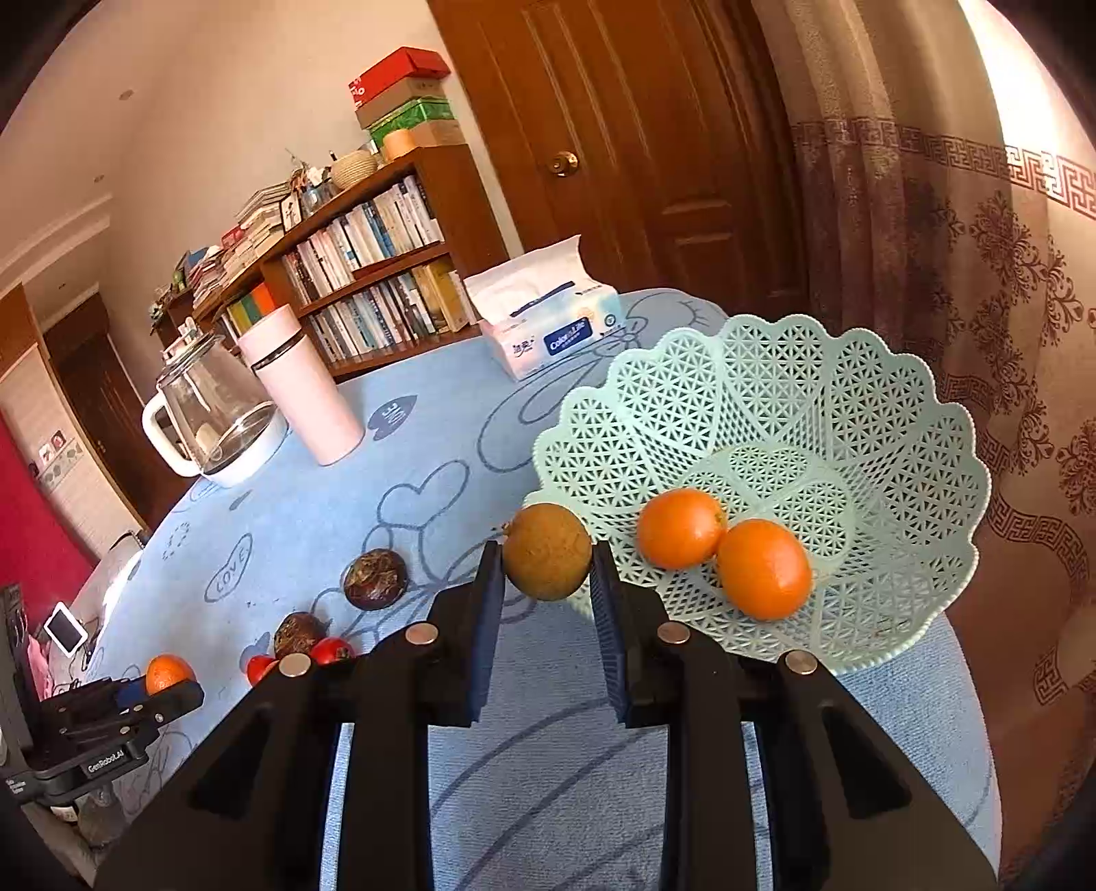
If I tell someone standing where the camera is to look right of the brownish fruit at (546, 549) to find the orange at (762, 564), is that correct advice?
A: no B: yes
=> B
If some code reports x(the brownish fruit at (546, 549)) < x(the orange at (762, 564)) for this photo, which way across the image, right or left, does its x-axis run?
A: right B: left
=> A
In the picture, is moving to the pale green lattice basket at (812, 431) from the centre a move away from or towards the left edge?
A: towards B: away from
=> B
